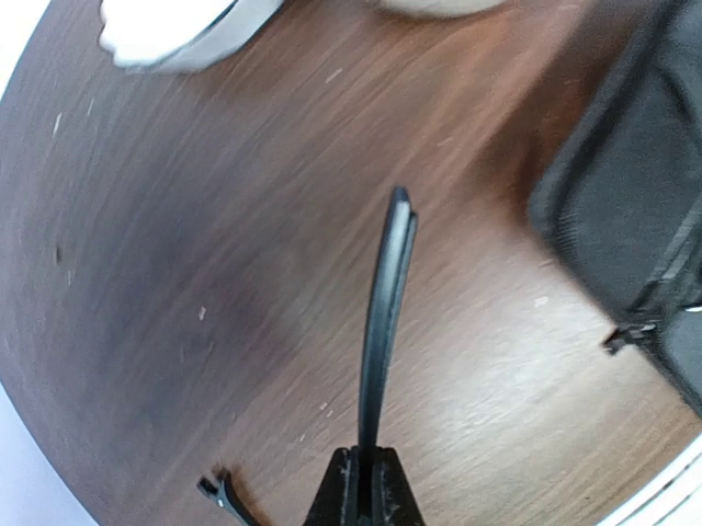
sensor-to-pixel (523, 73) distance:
0.159 m
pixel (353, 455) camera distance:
0.087 m
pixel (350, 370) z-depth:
0.198 m
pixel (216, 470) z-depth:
0.232 m
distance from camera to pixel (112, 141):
0.222 m
